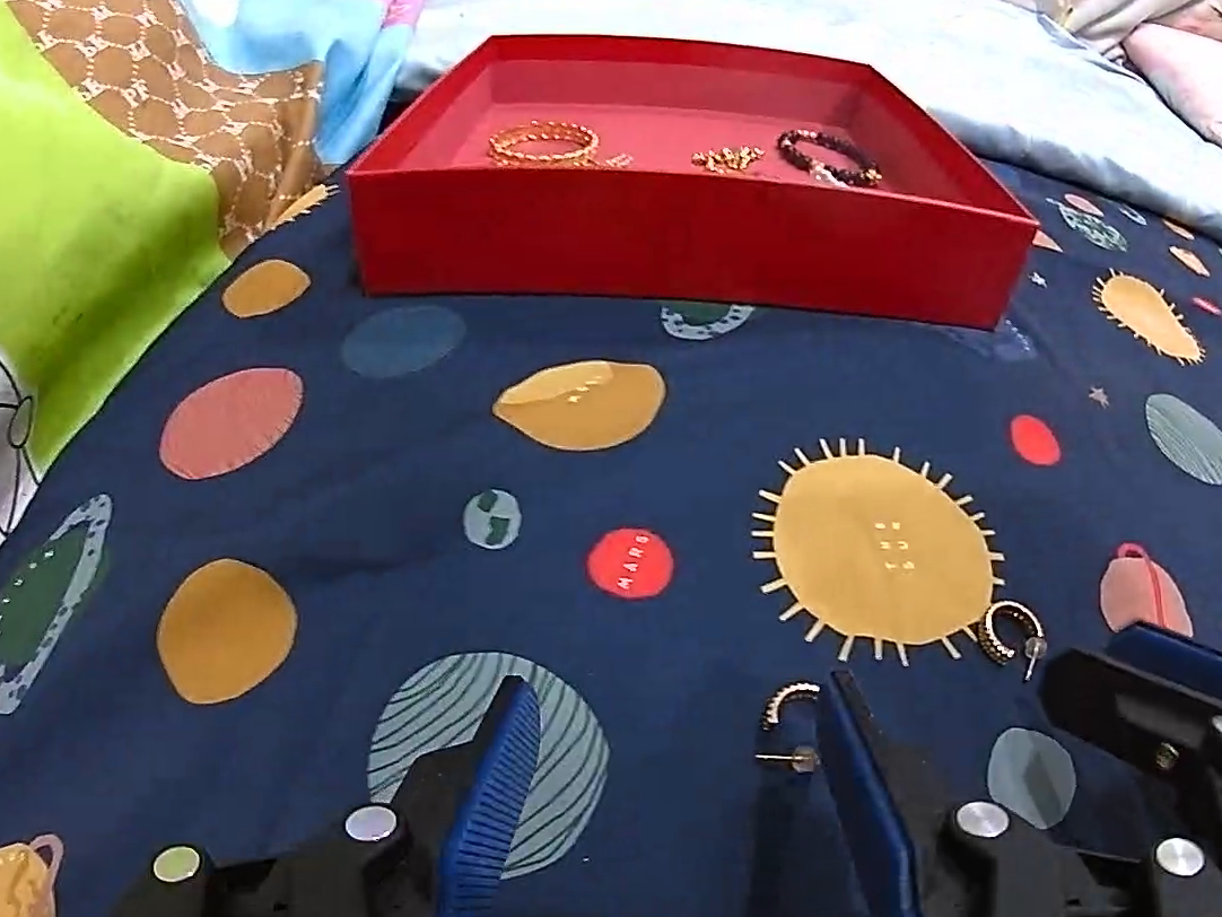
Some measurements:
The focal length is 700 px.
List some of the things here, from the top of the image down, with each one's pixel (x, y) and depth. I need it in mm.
gold jewelry: [506, 147]; 322 mm
gold jewelry: [718, 160]; 329 mm
red box: [706, 208]; 208 mm

